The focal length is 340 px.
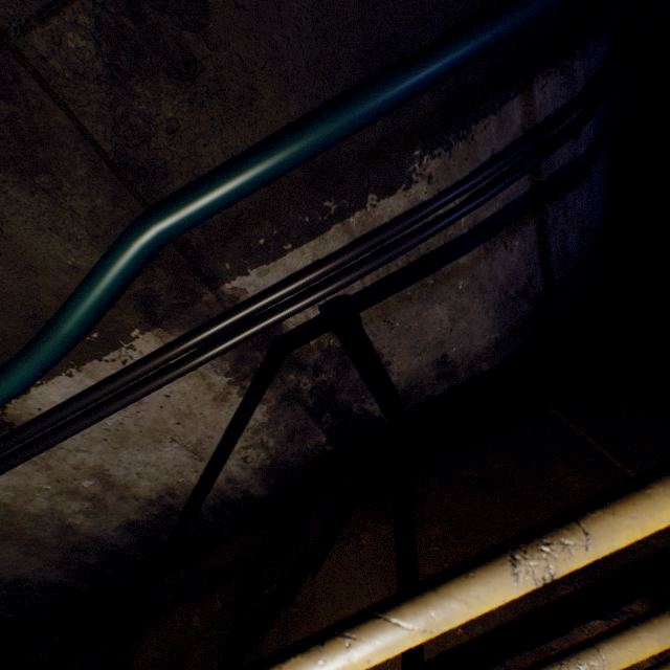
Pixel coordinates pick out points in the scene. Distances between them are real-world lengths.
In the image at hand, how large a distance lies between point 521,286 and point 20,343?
2.59 meters

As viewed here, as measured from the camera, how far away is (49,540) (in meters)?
2.13

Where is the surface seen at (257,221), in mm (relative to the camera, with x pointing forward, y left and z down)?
(1430, 333, -485)

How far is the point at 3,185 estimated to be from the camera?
117cm

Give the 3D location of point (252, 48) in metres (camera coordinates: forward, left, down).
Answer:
(1.13, 0.28, -0.96)

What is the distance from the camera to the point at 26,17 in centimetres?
96

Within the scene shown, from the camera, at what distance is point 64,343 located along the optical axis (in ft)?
4.55

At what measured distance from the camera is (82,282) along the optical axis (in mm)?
1307

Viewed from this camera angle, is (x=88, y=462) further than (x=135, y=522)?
No

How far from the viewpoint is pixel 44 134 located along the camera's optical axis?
1.12m

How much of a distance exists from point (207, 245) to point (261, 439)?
1201mm

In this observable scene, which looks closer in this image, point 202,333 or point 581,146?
point 202,333

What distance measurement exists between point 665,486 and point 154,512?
259cm

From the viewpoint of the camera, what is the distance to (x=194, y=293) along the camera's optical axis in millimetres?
1535

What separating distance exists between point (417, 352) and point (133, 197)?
1.56 metres

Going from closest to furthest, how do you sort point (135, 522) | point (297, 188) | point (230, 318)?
point (297, 188) → point (230, 318) → point (135, 522)

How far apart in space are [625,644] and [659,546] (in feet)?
2.95

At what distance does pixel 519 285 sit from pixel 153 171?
1.96 m

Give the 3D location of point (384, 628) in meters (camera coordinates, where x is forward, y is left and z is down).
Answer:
(0.36, -0.05, 0.31)

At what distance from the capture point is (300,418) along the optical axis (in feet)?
6.69

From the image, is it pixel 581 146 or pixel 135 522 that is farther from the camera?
pixel 135 522

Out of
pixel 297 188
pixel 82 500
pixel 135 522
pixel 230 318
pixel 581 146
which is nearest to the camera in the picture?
pixel 297 188

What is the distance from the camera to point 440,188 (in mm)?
1521
